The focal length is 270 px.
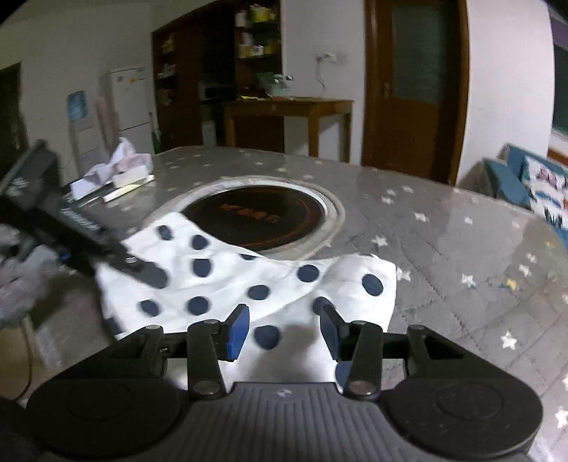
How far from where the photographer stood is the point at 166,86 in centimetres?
326.0

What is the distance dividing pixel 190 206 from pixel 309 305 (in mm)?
312

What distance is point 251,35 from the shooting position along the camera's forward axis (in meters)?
2.368

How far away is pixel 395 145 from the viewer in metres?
2.190

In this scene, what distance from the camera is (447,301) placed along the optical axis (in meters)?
0.232

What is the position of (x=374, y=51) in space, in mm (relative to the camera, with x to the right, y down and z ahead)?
(732, -1481, 1721)

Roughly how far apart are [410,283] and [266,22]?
284.3cm

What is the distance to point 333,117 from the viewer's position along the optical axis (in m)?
2.216

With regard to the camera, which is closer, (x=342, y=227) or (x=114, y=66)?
(x=342, y=227)

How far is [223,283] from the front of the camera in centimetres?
23.5

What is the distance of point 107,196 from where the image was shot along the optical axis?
18.82 inches

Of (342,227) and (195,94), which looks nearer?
(342,227)

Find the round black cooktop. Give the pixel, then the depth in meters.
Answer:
(256, 216), 0.408 meters

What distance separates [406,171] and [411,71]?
0.944 metres

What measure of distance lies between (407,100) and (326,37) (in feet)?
2.969

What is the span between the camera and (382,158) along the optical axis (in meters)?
2.304

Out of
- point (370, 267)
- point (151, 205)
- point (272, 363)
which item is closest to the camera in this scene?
point (272, 363)

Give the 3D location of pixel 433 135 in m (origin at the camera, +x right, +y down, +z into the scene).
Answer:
(1.313, -0.860, 1.957)
